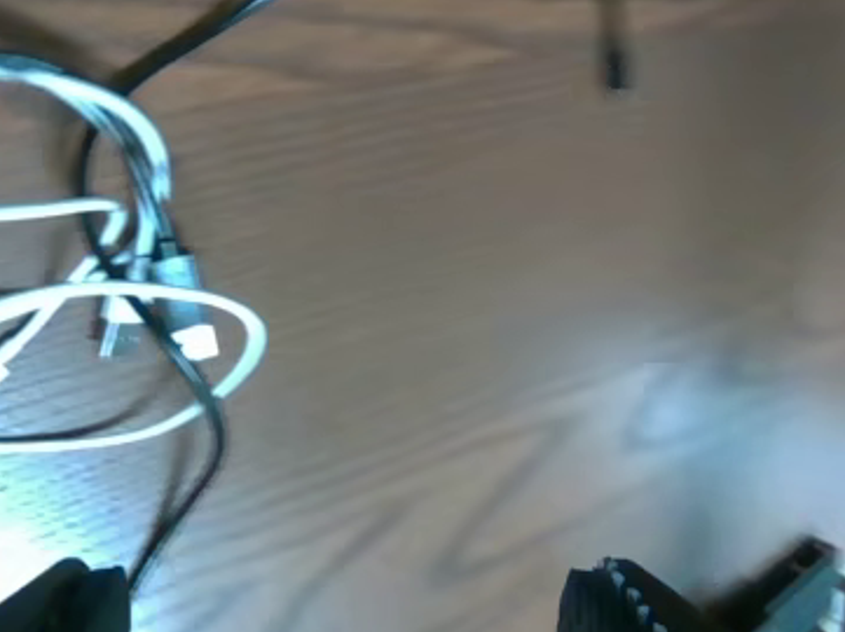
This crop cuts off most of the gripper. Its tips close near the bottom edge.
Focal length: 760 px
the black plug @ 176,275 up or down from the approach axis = down
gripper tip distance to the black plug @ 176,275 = 174 mm
